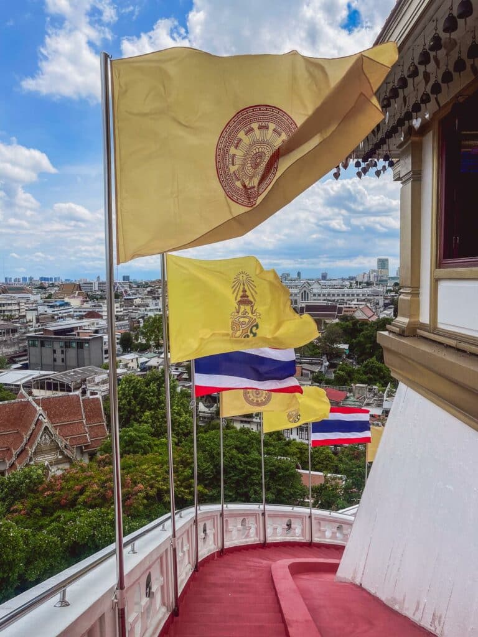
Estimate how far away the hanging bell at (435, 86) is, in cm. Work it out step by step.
Edges: (435, 78), (435, 97)
Real span ≈ 14.2 cm
Span in the image = 97 - 78 = 19 px
Focal length ≈ 410 px
Depth = focal length * real span / span in the image = 410 * 14.2 / 19 = 306.4 cm
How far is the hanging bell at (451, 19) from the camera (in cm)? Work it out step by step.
Edges: (452, 8), (445, 33)
Real span ≈ 16.9 cm
Span in the image = sqrt((452 - 445)^2 + (33 - 8)^2) = 26 px
Depth = focal length * real span / span in the image = 410 * 16.9 / 26 = 266.5 cm
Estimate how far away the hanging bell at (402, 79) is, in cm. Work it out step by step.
Edges: (402, 70), (402, 90)
Real span ≈ 15.9 cm
Span in the image = 90 - 70 = 20 px
Depth = focal length * real span / span in the image = 410 * 15.9 / 20 = 325.9 cm
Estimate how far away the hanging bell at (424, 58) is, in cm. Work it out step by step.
Edges: (424, 47), (424, 66)
Real span ≈ 14.5 cm
Span in the image = 66 - 47 = 19 px
Depth = focal length * real span / span in the image = 410 * 14.5 / 19 = 312.9 cm
